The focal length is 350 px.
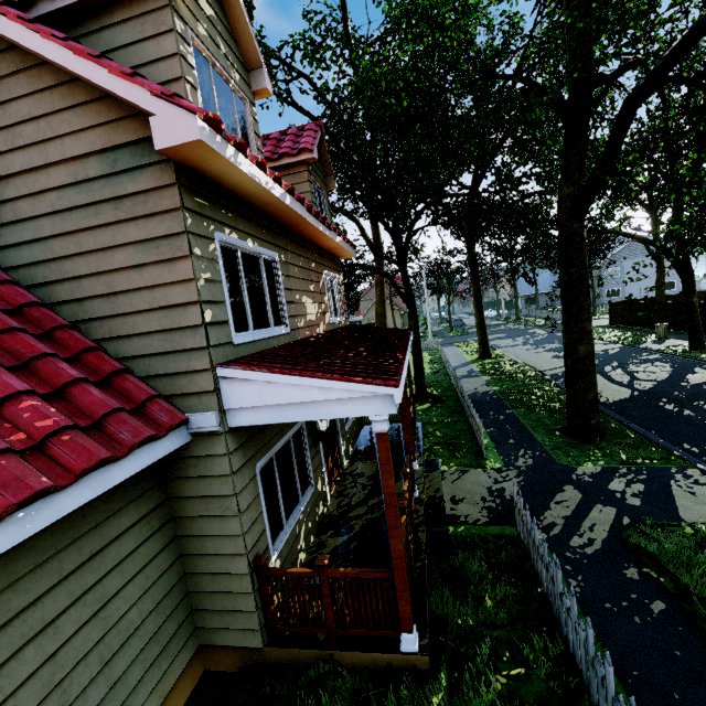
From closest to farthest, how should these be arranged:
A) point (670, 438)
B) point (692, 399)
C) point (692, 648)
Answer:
1. point (692, 648)
2. point (670, 438)
3. point (692, 399)

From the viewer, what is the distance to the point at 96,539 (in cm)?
334

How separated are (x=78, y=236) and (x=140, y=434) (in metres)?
2.48

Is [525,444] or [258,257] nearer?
[258,257]

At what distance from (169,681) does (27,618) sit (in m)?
2.12

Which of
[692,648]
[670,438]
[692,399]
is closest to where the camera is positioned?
[692,648]

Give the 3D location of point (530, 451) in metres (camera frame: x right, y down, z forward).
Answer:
(4.82, 2.69, 9.60)

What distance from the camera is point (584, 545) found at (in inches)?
233

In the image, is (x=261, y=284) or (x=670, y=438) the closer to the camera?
(x=261, y=284)

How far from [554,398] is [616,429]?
3.64 metres

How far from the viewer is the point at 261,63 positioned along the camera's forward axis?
18.9ft

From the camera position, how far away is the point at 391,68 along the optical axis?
36.5ft

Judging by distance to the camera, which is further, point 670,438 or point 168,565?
point 670,438

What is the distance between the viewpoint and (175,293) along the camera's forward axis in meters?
3.90

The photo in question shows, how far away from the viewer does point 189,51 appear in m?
4.19

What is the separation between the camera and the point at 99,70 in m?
3.42

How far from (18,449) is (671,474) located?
10970 mm

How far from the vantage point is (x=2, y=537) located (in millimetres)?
2242

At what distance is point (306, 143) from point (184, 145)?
6036 millimetres

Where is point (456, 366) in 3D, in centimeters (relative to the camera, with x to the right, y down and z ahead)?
(672, 90, 2298)

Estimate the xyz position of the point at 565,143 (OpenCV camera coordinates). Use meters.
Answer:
(5.15, -5.07, 8.55)

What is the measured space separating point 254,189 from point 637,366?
65.4ft

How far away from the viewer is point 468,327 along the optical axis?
5338 cm
